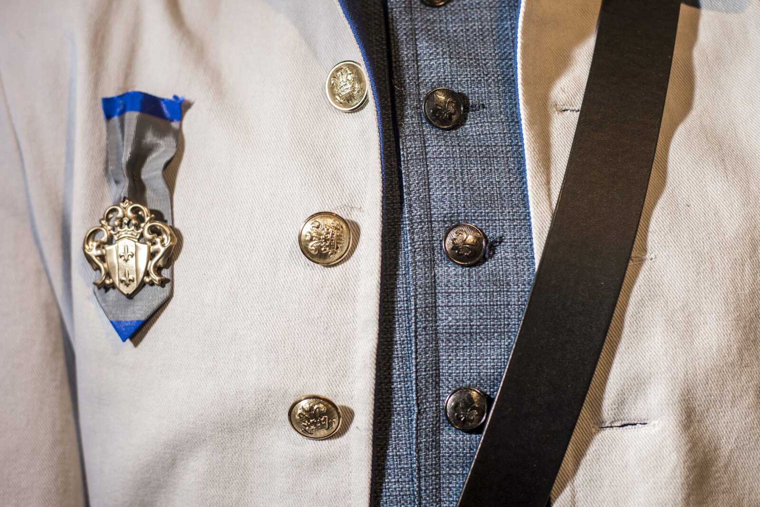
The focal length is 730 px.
The medal ribbon at (x=140, y=185) vs the blue tape on ribbon at (x=143, y=106): which is larger in real life? -> the medal ribbon
Work out how long the shield emblem is. -> ~2.5 cm
Width across the shield emblem, please. -> ~1.7 cm
the gold button at (x=314, y=417) how wide -> ~2.2 cm
